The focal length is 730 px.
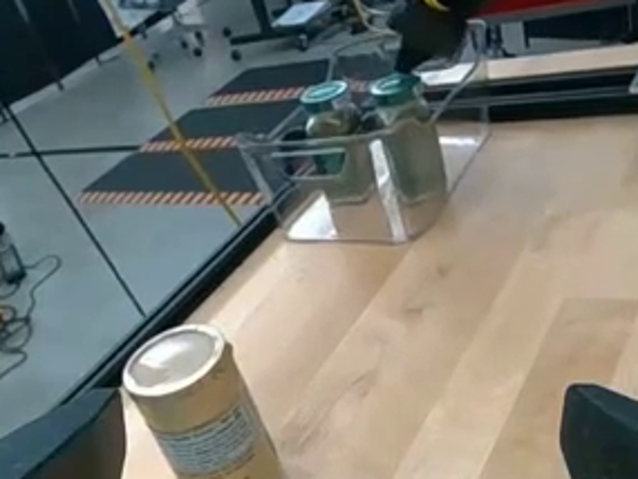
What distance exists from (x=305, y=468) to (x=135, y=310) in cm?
222.9

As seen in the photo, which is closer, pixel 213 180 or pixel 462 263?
pixel 462 263

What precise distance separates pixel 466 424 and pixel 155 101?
15.203 feet

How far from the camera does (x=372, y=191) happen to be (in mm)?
660

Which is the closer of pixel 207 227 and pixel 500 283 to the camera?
pixel 500 283

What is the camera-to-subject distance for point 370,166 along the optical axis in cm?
64.6

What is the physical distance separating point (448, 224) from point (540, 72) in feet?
1.025

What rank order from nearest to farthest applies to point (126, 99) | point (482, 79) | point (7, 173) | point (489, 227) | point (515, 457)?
point (515, 457) < point (489, 227) < point (482, 79) < point (7, 173) < point (126, 99)

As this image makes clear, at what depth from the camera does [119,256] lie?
9.812ft

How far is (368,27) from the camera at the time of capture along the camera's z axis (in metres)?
4.430

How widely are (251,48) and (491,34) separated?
2359 millimetres

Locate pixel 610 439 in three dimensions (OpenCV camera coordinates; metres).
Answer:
(0.037, 0.026, 0.093)

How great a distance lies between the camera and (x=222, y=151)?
363.5 cm

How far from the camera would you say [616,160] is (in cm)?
65.5

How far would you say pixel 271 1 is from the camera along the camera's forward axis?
5256 mm

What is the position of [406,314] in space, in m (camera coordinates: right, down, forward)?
(0.064, 0.057, 0.549)

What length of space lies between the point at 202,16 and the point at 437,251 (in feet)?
18.146

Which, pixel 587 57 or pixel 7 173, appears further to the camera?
pixel 7 173

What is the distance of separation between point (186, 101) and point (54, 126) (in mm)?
1236

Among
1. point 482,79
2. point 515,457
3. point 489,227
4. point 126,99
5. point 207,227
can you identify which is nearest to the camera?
point 515,457

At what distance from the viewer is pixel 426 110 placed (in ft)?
2.125

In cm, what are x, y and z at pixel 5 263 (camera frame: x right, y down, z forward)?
(-146.2, 10.8, 327.6)

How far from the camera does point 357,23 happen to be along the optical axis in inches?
186.21
